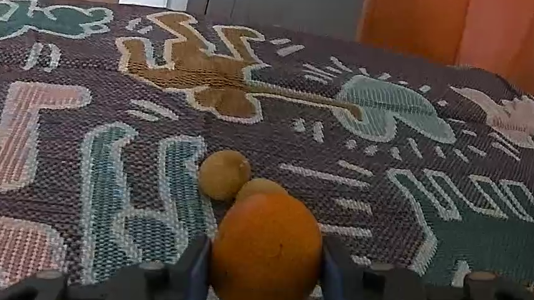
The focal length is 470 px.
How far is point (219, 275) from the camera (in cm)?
12.6
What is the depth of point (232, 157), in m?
0.240
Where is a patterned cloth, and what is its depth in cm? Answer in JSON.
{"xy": [24, 137], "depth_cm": 24.0}
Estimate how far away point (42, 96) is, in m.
0.275
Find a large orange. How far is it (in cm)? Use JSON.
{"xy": [267, 241], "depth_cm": 12.4}
